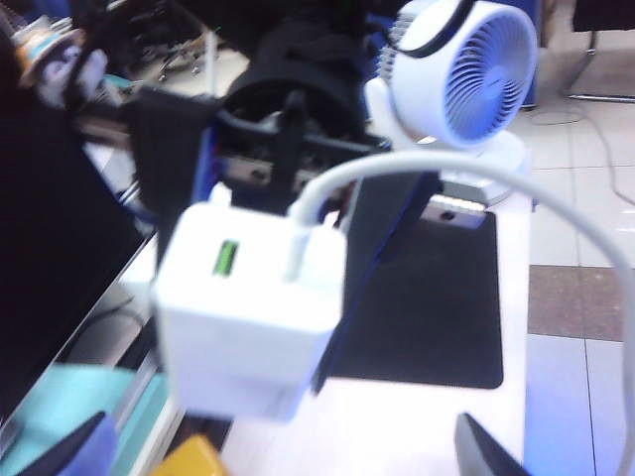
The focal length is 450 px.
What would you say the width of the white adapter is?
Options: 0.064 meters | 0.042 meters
0.042 meters
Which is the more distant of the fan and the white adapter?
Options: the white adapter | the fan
the fan
